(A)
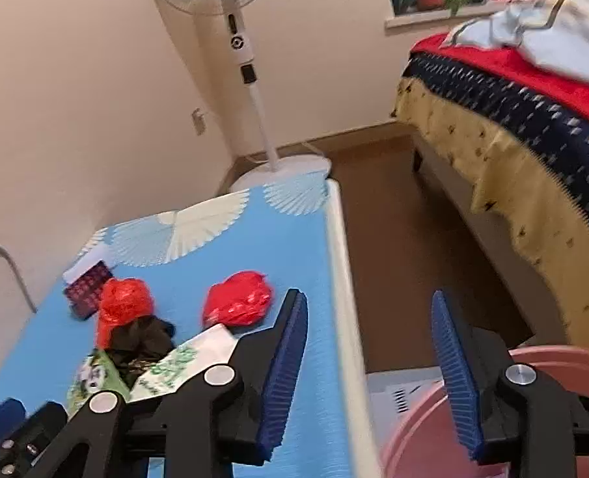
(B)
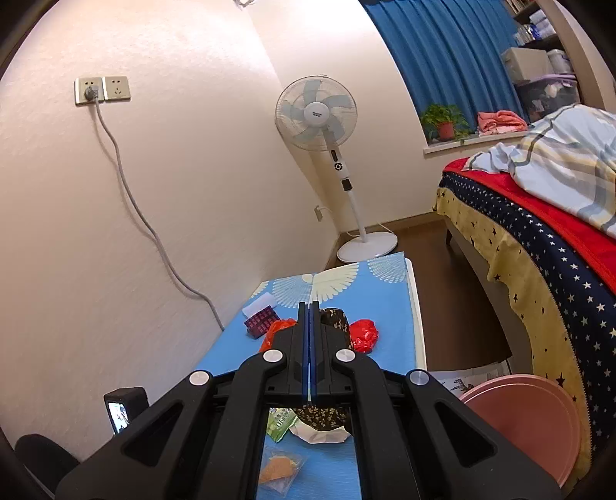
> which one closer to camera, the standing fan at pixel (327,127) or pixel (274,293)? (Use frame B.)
pixel (274,293)
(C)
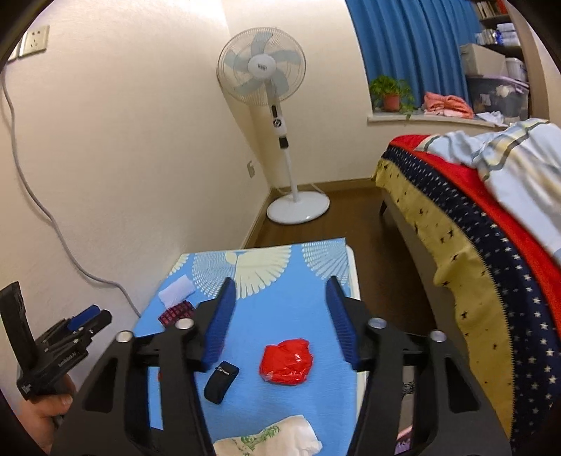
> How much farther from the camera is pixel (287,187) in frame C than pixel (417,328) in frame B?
1.16 meters
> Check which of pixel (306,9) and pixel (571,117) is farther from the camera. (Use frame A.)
pixel (306,9)
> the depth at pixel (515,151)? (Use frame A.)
0.42 meters
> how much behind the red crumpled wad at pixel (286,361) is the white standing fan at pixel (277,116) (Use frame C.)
0.78 meters
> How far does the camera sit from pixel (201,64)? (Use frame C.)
0.69 meters
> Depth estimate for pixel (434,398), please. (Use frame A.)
0.30 meters
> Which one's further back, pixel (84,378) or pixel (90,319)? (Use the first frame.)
pixel (90,319)
